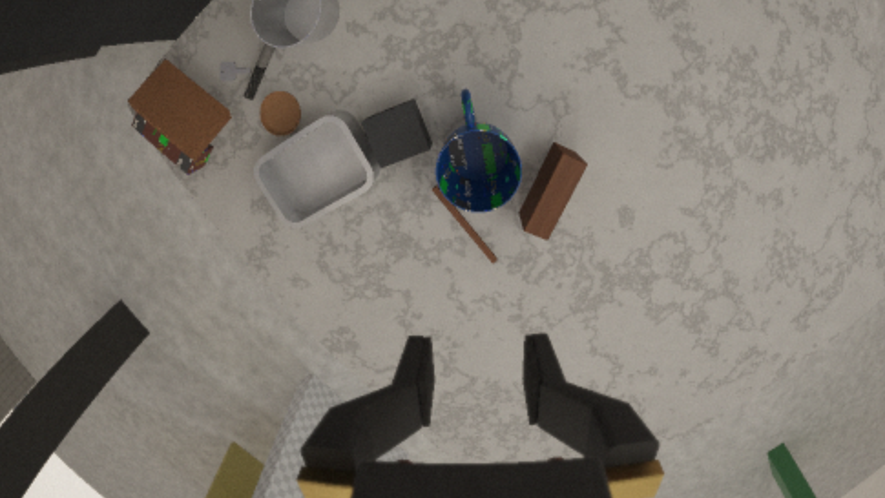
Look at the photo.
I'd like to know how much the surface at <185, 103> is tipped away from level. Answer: 40 deg
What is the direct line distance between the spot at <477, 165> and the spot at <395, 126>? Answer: 11.7 centimeters
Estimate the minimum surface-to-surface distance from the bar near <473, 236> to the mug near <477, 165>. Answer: 2.7 centimeters
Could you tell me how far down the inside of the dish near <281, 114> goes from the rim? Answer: 0.7 centimeters
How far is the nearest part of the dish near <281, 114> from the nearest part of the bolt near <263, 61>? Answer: 1.2 centimeters
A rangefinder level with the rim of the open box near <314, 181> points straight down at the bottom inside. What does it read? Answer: 3.7 centimeters
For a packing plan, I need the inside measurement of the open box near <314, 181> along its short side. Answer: 9.0 centimeters
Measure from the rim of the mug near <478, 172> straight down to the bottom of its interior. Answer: 9.0 centimeters
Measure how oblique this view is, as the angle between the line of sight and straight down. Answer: 27 deg
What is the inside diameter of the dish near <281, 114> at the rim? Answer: 5.7 centimeters
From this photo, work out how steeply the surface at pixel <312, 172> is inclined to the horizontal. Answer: 0 deg
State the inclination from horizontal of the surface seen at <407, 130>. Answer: 0 deg
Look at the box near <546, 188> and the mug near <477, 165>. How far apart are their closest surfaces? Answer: 3.7 centimeters
